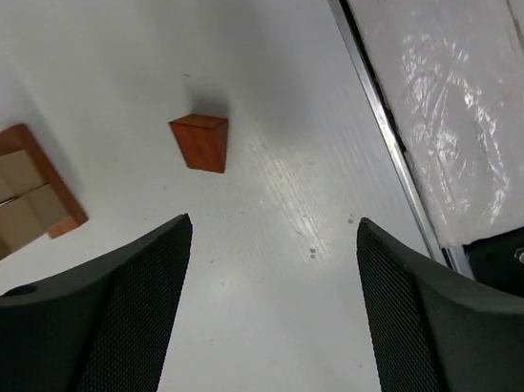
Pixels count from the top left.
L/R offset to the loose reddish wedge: 2.1 inches left
